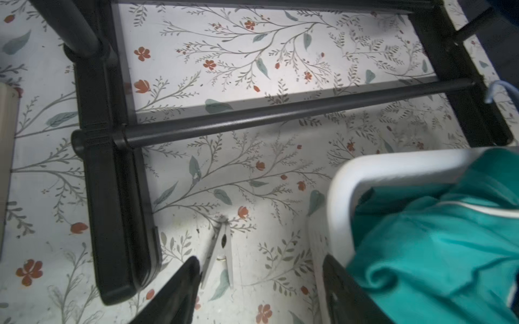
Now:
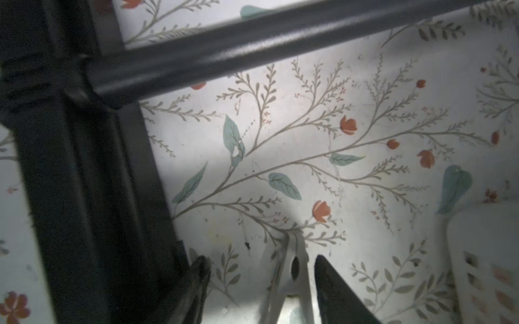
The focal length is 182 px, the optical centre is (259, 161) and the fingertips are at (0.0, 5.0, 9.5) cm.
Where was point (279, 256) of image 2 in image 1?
[216, 237]
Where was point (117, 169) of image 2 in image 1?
[131, 182]
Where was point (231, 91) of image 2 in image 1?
[196, 143]
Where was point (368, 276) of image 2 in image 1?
[268, 251]
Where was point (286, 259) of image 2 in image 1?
[218, 237]
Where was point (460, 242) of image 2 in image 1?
[312, 228]
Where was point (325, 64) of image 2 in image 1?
[249, 133]
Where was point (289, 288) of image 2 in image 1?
[218, 253]
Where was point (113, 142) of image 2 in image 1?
[130, 167]
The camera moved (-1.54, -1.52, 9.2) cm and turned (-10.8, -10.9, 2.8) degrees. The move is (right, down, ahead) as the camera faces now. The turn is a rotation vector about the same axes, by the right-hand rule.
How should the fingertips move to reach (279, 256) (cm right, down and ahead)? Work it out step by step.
Match in image 1: (216, 237)
Lens distortion: small
With the camera's turn undone = (216, 237) rotated by (10.8, 10.9, -2.8) degrees = (256, 199)
Parallax in y = 199 − 256 = -57 px
Pixels from centre = 199 − 161 = 38 px
Depth = (focal length × move down − pixels from centre × move ahead) ÷ parallax = (182 × (-1.52) − 38 × 9.2) ÷ (-57) = (-276.64 − 349.6) ÷ (-57) = -626.24 ÷ (-57) = 11.0 cm
Right of the camera ≈ 1.2 cm
Down from the camera ≈ 5.4 cm
Offset = (right, down, depth) − fingertips = (1.2, 5.4, 11.0) − (0.0, 5.0, 9.5) = (1.2, 0.4, 1.5) cm
If I closed now, would that point be between the fingertips? maybe
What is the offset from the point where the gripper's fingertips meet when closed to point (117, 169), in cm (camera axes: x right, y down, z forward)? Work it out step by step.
Match in image 1: (131, 182)
Lens distortion: small
With the camera's turn undone = (131, 182) rotated by (10.8, 10.9, -2.8) degrees = (178, 152)
Parallax in x = 178 − 117 = 61 px
Pixels from centre = 178 − 259 = -81 px
Depth = (focal length × move right − pixels from centre × move ahead) ÷ parallax = (182 × (-1.54) − (-81) × 9.2) ÷ 61 = (-280.28 − (-745.2)) ÷ 61 = 464.92 ÷ 61 = 7.6 cm
Right of the camera = (x − centre x) × depth ÷ focal length = (117 − 259) × 7.6 ÷ 182 = -5.9 cm
Down from the camera = (y − centre y) × depth ÷ focal length = (169 − 161) × 7.6 ÷ 182 = 0.3 cm
Offset = (right, down, depth) − fingertips = (-5.9, 0.3, 7.6) − (0.0, 5.0, 9.5) = (-5.9, -4.7, -1.9) cm
If I closed now, would that point be between the fingertips? no
